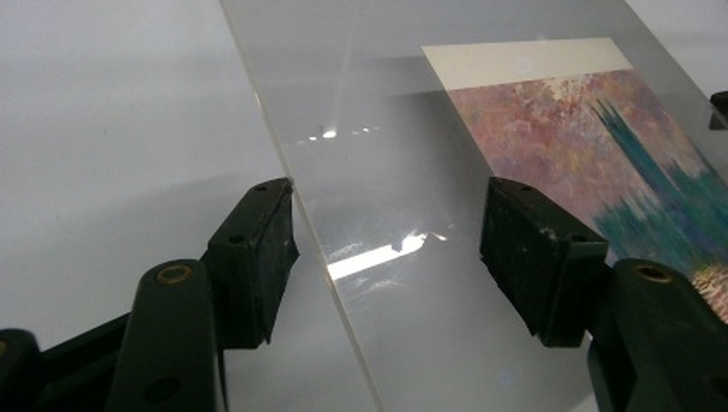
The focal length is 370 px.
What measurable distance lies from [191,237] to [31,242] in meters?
0.039

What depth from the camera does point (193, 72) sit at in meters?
0.127

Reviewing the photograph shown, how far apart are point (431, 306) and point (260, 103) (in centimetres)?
9.7

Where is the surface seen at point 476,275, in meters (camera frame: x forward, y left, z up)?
(0.150, -0.045, -0.028)

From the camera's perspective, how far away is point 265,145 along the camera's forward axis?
13.0 cm

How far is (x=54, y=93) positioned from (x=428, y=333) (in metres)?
0.142

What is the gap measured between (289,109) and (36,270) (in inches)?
3.46

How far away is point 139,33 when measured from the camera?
0.404ft

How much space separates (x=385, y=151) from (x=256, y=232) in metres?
0.082

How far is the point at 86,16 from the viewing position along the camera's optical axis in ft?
0.386

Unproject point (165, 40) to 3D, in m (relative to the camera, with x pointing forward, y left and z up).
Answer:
(0.126, 0.068, 0.057)

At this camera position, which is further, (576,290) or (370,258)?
(370,258)

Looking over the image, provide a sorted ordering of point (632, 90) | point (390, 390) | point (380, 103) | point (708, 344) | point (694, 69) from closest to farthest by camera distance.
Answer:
point (708, 344) < point (390, 390) < point (380, 103) < point (632, 90) < point (694, 69)

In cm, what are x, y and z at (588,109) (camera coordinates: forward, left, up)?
(16.5, -10.0, 4.4)

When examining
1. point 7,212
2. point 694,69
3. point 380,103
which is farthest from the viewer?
point 694,69

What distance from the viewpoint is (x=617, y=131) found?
0.543ft

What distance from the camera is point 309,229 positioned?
127 mm

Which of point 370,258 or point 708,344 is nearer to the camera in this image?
point 708,344

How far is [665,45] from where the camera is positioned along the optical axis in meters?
0.277

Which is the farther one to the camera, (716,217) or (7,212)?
(716,217)

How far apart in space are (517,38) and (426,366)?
0.578 feet

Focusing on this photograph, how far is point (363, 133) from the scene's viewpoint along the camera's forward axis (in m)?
0.146

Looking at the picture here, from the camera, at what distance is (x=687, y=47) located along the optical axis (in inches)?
11.53
